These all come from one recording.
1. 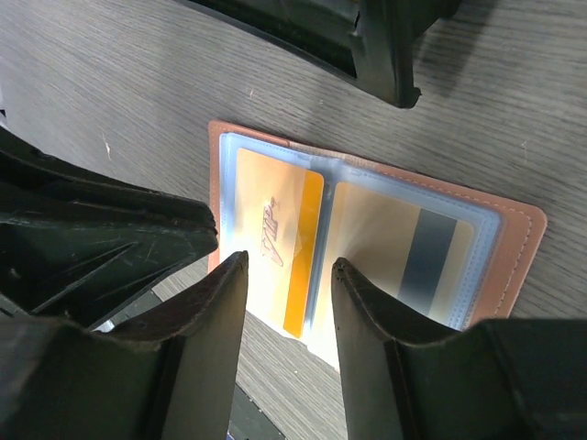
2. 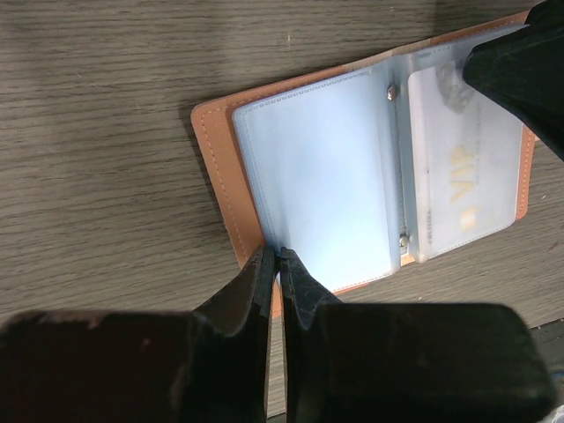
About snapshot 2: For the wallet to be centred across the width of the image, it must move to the left.
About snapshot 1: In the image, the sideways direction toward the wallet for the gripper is right.
